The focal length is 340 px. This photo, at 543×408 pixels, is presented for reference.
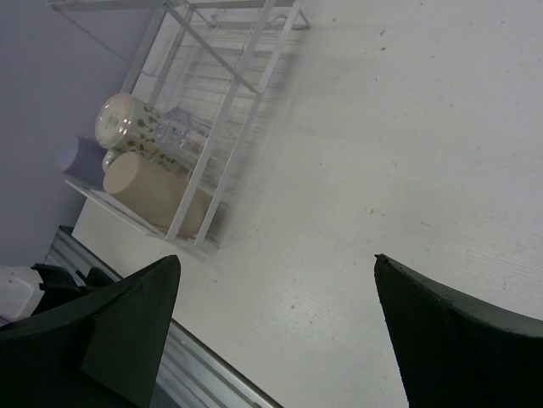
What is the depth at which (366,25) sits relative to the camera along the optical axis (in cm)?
47.7

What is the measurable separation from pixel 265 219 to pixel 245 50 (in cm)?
22.9

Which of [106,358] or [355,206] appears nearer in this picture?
[106,358]

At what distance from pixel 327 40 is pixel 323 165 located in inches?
8.02

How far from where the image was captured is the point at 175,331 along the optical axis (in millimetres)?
516

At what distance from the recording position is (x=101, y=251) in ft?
2.23

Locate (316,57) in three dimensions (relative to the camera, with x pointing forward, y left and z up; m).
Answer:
(0.510, -0.059, 0.233)

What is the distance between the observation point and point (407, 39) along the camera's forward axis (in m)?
0.44

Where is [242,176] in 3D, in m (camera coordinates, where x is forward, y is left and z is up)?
(0.530, 0.057, 0.052)

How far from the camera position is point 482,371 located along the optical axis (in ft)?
0.23

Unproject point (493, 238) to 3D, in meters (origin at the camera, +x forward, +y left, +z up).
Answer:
(0.337, -0.220, -0.030)

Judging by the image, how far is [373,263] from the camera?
1.292 ft

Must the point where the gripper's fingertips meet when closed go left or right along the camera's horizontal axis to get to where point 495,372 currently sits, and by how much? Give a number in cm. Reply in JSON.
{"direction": "right", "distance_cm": 4.5}

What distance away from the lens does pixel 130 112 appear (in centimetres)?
45.3

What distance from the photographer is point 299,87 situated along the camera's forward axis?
51.3cm

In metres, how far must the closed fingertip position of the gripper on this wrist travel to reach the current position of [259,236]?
0.34

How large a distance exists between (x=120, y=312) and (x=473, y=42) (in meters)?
0.47

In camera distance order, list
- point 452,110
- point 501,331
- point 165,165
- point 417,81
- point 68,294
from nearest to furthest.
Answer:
point 501,331
point 452,110
point 417,81
point 165,165
point 68,294

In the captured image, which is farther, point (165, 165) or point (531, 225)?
point (165, 165)

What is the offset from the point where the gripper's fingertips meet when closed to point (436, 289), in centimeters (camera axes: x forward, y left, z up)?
(-5.0, -4.9, -0.6)

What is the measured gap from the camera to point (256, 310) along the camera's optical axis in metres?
0.46

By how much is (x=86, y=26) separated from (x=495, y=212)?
2.674 ft

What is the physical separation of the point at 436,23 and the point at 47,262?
0.89 m

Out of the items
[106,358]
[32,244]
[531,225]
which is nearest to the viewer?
[106,358]

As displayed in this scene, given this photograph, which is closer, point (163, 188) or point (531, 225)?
point (531, 225)

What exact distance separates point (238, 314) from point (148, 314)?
37.7 cm

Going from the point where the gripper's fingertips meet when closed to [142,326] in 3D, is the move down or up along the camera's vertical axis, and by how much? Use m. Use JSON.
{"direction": "down", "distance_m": 0.020}
